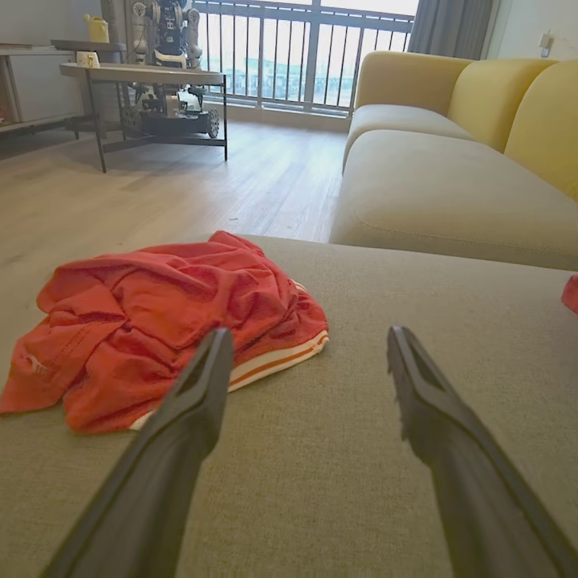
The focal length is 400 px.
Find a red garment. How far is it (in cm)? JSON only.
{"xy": [133, 306], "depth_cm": 28.9}
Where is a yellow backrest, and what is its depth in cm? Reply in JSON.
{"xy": [494, 81], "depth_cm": 163.2}
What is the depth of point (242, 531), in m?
0.200
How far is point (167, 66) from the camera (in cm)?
230.0
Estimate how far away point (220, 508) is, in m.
0.208
